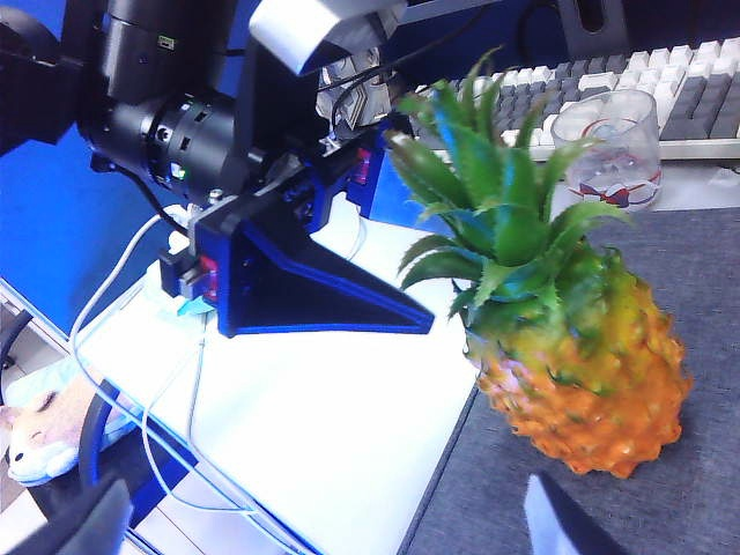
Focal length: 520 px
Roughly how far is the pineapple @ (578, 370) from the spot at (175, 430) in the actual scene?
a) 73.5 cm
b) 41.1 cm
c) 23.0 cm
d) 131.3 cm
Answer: b
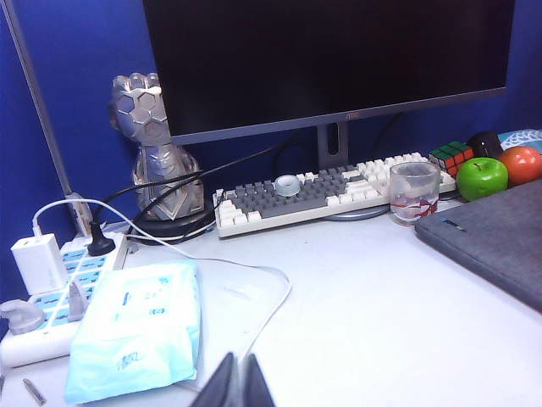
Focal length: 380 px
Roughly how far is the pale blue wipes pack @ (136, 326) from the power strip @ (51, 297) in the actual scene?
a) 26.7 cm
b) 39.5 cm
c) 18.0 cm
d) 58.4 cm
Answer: c
